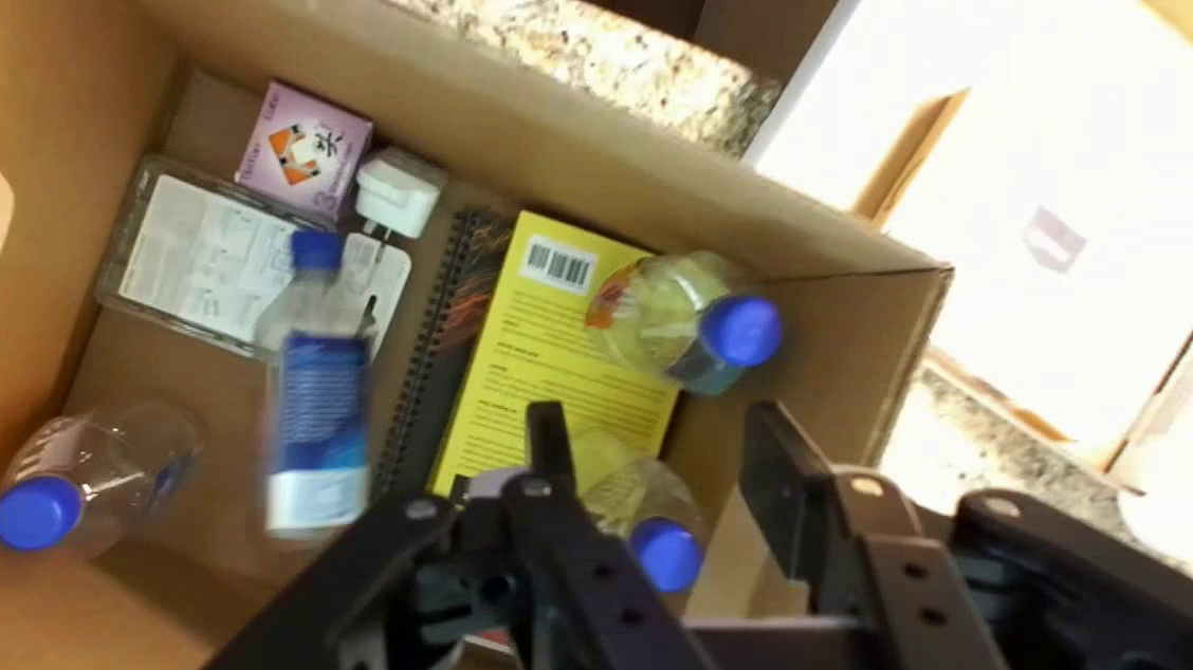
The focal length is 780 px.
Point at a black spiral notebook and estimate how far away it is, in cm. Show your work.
Location: (480, 234)
Endpoints: (414, 348), (468, 365)
Size in pixels = sqrt((468 - 414)**2 + (365 - 348)**2) = 57 px
Real size ~ 3.8 cm
Distance = focal length * real size / size in pixels = 780 * 3.8 / 57 = 52.0 cm
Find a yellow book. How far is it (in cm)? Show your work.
Location: (537, 363)
Endpoints: (476, 350), (670, 414)
Size in pixels = sqrt((670 - 476)**2 + (414 - 350)**2) = 204 px
Real size ~ 13.7 cm
Distance = focal length * real size / size in pixels = 780 * 13.7 / 204 = 52.4 cm
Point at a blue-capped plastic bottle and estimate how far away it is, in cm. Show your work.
Location: (99, 466)
Endpoints: (52, 419), (133, 527)
Size in pixels = sqrt((133 - 52)**2 + (527 - 419)**2) = 135 px
Real size ~ 6.9 cm
Distance = focal length * real size / size in pixels = 780 * 6.9 / 135 = 39.9 cm
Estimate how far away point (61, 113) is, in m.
0.365
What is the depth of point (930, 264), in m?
0.315
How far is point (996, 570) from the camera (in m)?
0.116
